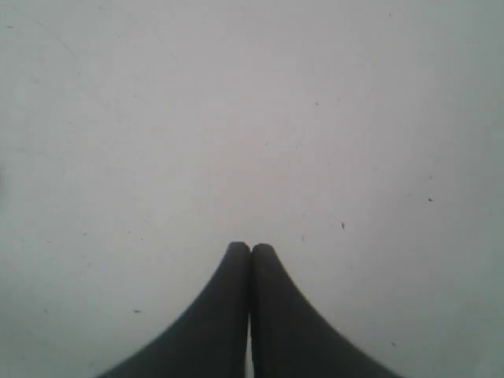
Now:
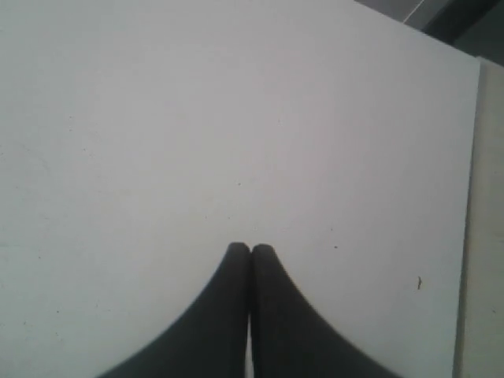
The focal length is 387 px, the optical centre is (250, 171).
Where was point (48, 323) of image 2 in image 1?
[72, 246]
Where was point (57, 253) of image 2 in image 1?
[81, 167]
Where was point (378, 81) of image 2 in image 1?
out of view
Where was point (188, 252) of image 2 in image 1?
[239, 184]
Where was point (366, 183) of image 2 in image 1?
[499, 117]
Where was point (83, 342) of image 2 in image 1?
[111, 272]
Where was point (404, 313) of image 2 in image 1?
[501, 292]
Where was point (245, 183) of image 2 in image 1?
[325, 100]
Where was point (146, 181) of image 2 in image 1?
[193, 84]
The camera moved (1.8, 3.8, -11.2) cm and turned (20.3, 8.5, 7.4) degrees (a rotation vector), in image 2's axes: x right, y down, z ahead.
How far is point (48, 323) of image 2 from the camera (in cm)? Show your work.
Match in image 1: (72, 246)
Lens distortion: small
Without the rotation = (72, 246) rotated by (-20.3, -8.5, -7.4) degrees = (-18, 457)
Shift in y = 457 − 323 = 134 px
Pixels from centre = 457 − 171 = 286 px
Depth = (focal length × move down − pixels from centre × move ahead) / shift = (387 × 3.8 − 286 × (-11.2)) / 134 = (1470.6 − (-3203.2)) / 134 = 4673.8 / 134 = 34.9 cm
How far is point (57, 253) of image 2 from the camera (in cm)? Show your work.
Match in image 1: (81, 167)
Lens distortion: small
Without the rotation = (81, 167) rotated by (-20.3, -8.5, -7.4) degrees = (1, 346)
Shift in y = 346 − 253 = 93 px
Pixels from centre = 346 − 171 = 175 px
Depth = (focal length × move down − pixels from centre × move ahead) / shift = (387 × 3.8 − 175 × (-11.2)) / 93 = (1470.6 − (-1960)) / 93 = 3430.6 / 93 = 36.9 cm
